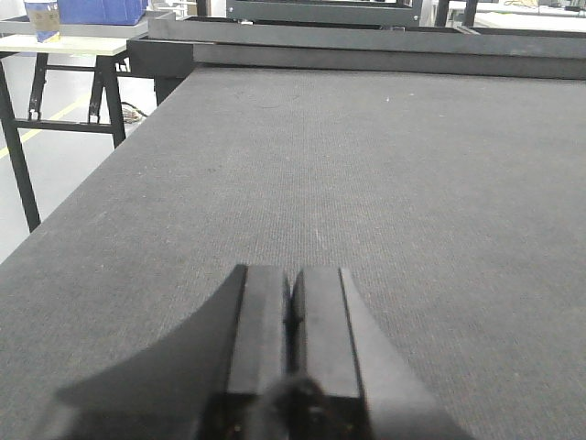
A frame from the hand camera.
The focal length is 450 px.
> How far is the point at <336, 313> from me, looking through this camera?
About 9.7 cm.
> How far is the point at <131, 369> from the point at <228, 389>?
About 1.5 cm.
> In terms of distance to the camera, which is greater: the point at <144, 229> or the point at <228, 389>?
The point at <144, 229>.
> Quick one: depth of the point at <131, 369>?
About 7.1 cm.
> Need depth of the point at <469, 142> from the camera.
About 59.3 cm.
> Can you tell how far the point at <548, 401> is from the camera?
About 23.8 cm.
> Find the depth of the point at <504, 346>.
About 27.1 cm.
